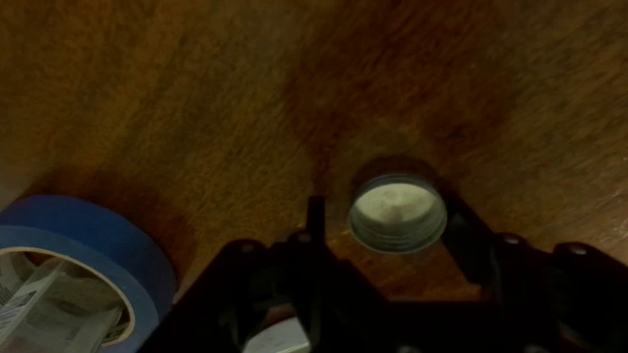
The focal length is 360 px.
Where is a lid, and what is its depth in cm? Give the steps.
Position in the image: (398, 217)
Edges: (348, 213), (447, 213)
Apparent size = 447 - 348 = 99 px
True size ≈ 4.4 cm
Depth = focal length * true size / apparent size = 360 * 4.4 / 99 = 16.0 cm
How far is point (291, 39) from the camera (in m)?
0.129
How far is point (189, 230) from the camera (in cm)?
19.9
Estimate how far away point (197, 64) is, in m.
0.138
